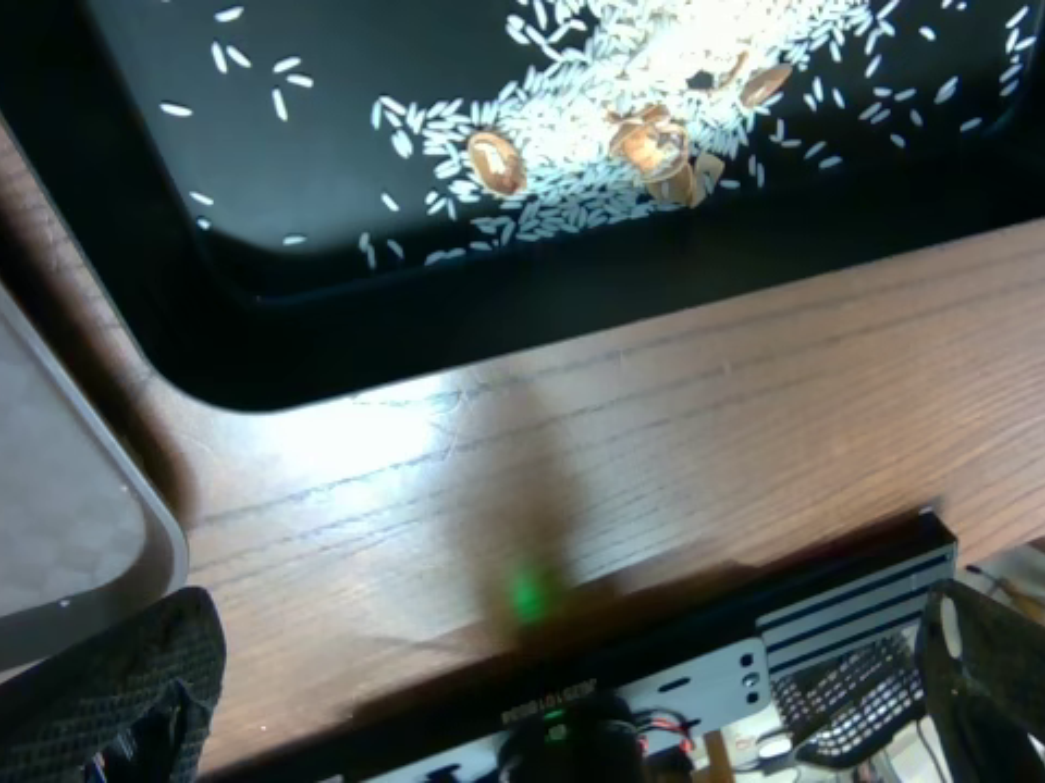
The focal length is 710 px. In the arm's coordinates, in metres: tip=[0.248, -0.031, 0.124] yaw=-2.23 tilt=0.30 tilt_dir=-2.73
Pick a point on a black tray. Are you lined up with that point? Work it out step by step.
Black tray: pixel (268, 325)
Where the gripper would land: (438, 268)
Offset right in the picture ~ -0.048 m
Offset up in the picture ~ -0.011 m
Picture right, in the arm's axes = (cos(yaw), sin(yaw)) = (cos(-2.23), sin(-2.23)) = (-0.612, -0.790)
Picture up, in the arm's axes = (-sin(yaw), cos(yaw)) = (0.790, -0.612)
Move = offset right * picture right + offset up * picture up = -0.048 * (-0.612, -0.790) + (-0.011) * (0.790, -0.612) = (0.021, 0.045) m
Target = tip + move = (0.248, -0.031) + (0.021, 0.045) = (0.269, 0.014) m
Distance to move = sqrt(0.021**2 + 0.045**2) = 0.050 m
Lined up (within 0.02 m)? 0.050 >= 0.02, so no
